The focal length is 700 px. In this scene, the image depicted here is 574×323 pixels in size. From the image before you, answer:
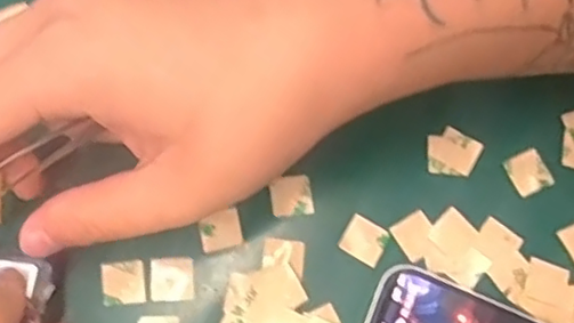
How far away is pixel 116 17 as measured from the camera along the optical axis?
19.8cm

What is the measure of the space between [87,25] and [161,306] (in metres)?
0.108

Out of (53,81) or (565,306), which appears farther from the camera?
(565,306)

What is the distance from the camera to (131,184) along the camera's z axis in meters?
0.211

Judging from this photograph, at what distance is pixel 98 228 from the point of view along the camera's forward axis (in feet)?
0.708

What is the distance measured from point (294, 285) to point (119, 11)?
0.117 meters

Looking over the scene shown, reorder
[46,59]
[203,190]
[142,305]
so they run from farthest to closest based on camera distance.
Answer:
[142,305] > [203,190] > [46,59]

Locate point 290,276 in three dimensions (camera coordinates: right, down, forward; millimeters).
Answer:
(1, 42, 257)

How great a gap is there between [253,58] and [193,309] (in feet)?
0.324

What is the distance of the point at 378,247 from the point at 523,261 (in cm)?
5.4

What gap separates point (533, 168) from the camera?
28.5 centimetres

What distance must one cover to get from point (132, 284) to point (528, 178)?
0.157 metres

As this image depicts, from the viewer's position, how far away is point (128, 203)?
0.212m

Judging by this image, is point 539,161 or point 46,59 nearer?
point 46,59

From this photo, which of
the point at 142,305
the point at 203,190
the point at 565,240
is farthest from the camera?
the point at 565,240

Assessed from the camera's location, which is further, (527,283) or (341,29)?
(527,283)

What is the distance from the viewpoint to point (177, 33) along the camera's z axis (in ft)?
0.662

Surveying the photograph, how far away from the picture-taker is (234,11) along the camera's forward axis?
217mm

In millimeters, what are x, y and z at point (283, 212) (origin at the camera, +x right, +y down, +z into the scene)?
(-2, 20, 268)

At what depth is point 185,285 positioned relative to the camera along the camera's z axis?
254 mm

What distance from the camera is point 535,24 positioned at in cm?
23.5

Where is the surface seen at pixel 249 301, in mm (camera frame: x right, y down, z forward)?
(-14, 51, 254)
